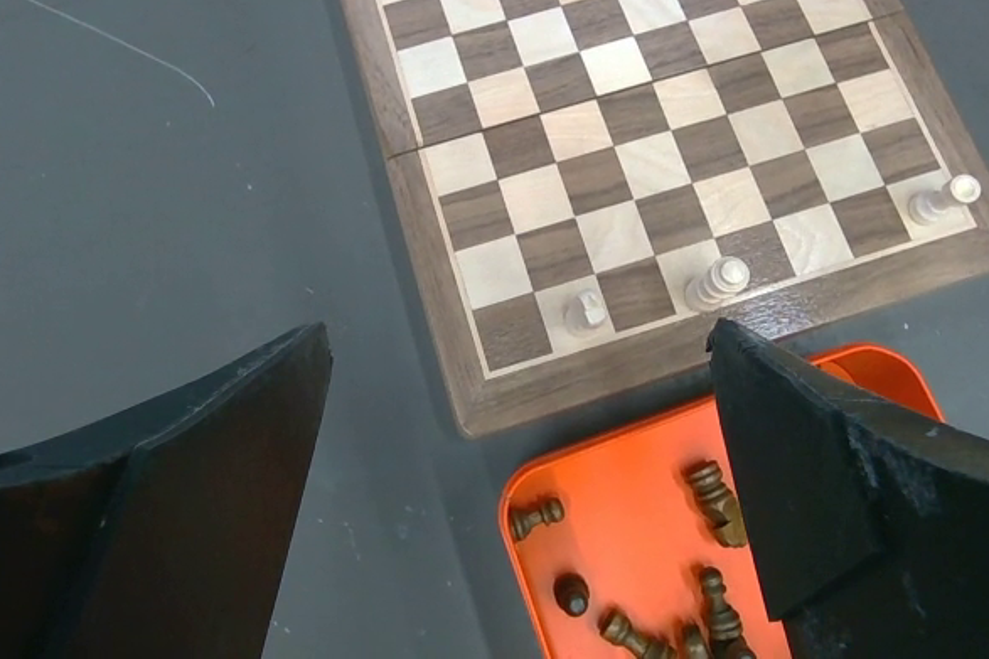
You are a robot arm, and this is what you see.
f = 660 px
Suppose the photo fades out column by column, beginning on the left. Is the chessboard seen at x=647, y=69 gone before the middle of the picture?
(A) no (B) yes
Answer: (A) no
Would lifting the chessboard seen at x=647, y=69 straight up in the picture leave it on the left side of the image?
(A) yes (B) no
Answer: (B) no
